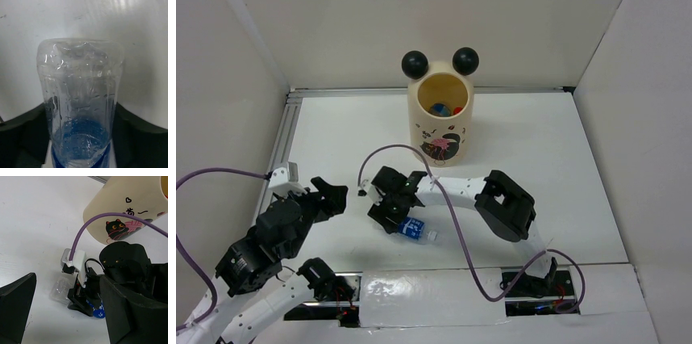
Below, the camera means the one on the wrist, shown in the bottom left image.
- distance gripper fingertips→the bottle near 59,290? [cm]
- 26.9 cm.
